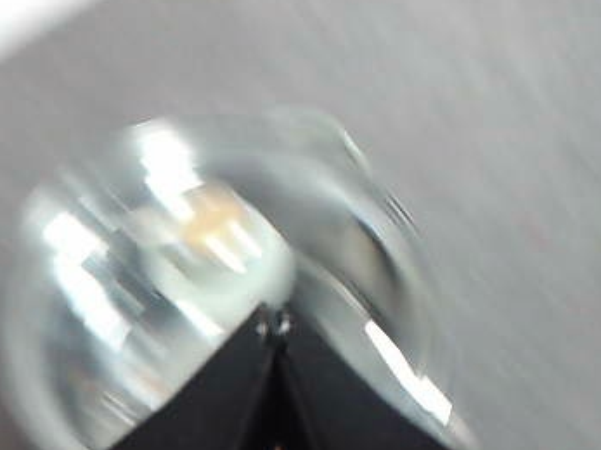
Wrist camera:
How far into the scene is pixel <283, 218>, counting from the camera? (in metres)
Approx. 0.522 metres.
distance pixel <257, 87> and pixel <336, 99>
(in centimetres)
Approx. 7.7 centimetres.
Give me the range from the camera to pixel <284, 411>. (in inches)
Approx. 4.3 inches.
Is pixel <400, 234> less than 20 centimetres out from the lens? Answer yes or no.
No.
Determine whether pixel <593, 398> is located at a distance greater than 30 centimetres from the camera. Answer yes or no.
Yes.
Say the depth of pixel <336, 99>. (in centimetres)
Approx. 72.1 centimetres.
